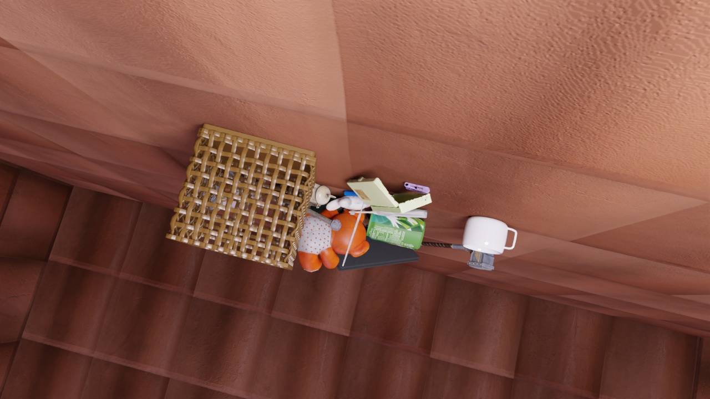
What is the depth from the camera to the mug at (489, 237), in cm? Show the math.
Edge pixels: (464, 230), (516, 241)
True size across the view ≈ 11.9 cm
Size in pixels = √((516 - 464)² + (241 - 230)²) = 53 px
Focal length ≈ 510 px
Depth = focal length · true size / size in pixels = 510 · 11.9 / 53 = 114.5 cm
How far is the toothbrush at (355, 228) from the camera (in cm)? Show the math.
Edge pixels: (350, 196), (344, 265)
True size across the view ≈ 15.0 cm
Size in pixels = √((350 - 344)² + (265 - 196)²) = 69 px
Depth = focal length · true size / size in pixels = 510 · 15.0 / 69 = 110.9 cm
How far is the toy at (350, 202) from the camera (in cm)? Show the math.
Edge pixels: (325, 206), (369, 206)
True size across the view ≈ 10.7 cm
Size in pixels = 369 - 325 = 44 px
Depth = focal length · true size / size in pixels = 510 · 10.7 / 44 = 124.0 cm
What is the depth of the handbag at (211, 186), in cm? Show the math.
Edge pixels: (187, 178), (230, 190)
True size across the view ≈ 12.0 cm
Size in pixels = √((230 - 187)² + (190 - 178)²) = 45 px
Depth = focal length · true size / size in pixels = 510 · 12.0 / 45 = 136.0 cm
